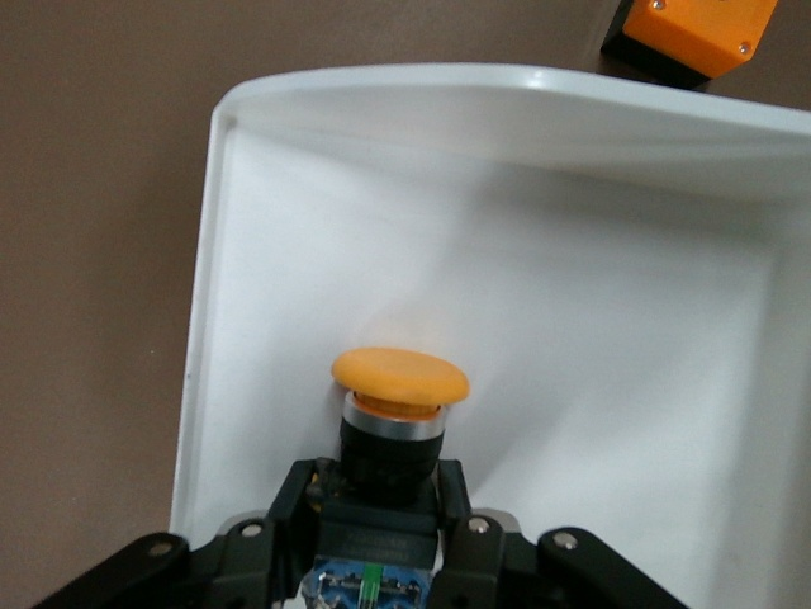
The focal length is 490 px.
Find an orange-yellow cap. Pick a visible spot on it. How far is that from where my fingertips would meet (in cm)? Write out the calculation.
Where the fingertips would meet: pixel (376, 485), depth ≈ 16.4 cm
Orange-yellow cap: pixel (403, 379), depth ≈ 13.3 cm
Forward = object depth − fingertip depth = 13.3 − 16.4 = -3.1 cm
Right of the fingertips ≈ 0.9 cm
Down from the fingertips ≈ -4.0 cm
Straight-line distance = √(forward² + right² + down²) = √((-3.1)² + 0.9² + (-4.0)²) = 5.1 cm
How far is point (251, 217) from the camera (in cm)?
14.7
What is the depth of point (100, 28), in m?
0.331
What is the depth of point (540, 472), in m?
0.167
